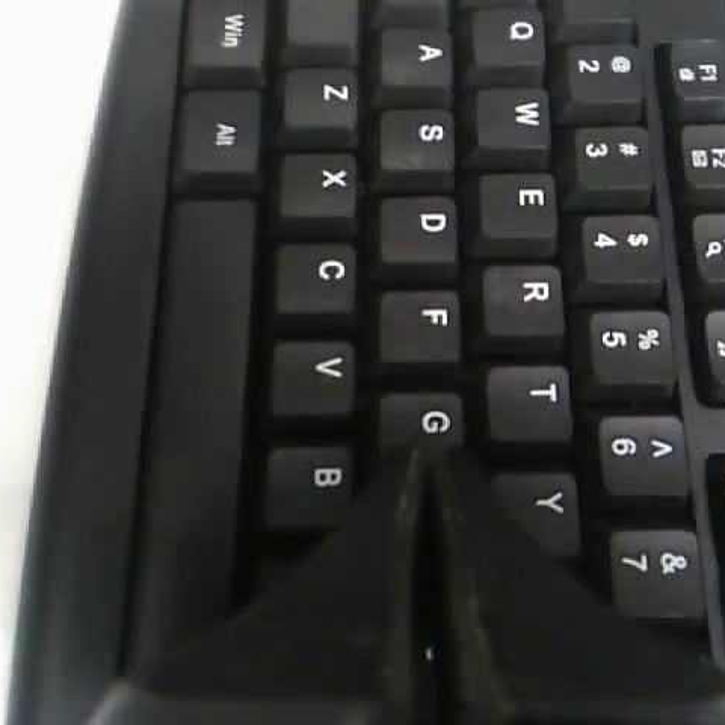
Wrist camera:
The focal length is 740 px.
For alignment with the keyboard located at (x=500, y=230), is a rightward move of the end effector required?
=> yes
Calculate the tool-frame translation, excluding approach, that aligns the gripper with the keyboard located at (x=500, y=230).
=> right 1.5 centimeters / up 4.3 centimeters
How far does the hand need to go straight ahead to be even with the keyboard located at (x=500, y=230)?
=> 3.6 centimeters
